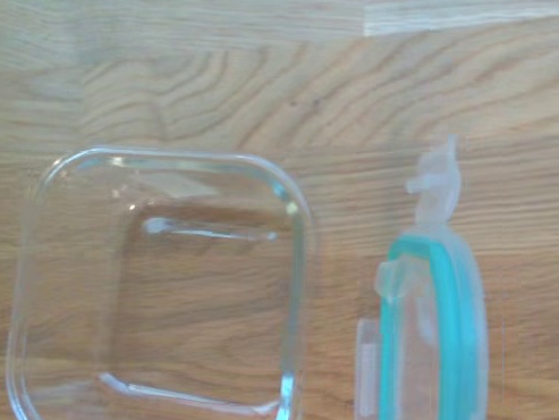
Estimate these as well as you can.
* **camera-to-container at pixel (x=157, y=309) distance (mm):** 332
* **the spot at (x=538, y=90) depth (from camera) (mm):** 289
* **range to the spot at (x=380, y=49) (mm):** 312
